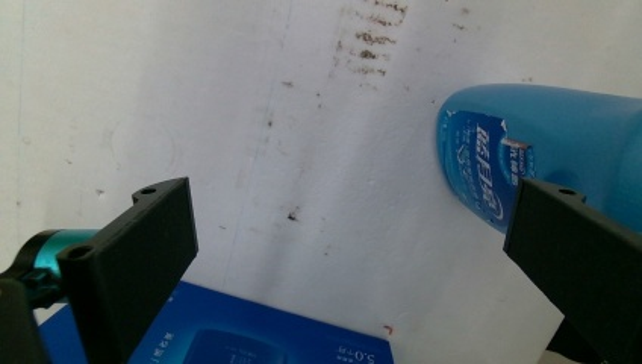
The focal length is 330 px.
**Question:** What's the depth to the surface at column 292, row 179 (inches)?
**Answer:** 10.2 in

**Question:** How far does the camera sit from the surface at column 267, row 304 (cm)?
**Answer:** 28.7 cm

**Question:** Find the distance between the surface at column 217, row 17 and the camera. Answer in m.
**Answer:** 0.229 m

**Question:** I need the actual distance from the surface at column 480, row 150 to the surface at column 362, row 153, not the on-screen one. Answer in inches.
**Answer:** 3.7 in

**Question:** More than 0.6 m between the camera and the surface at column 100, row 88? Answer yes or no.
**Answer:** No

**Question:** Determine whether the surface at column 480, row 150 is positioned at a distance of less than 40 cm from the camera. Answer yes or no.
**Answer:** Yes

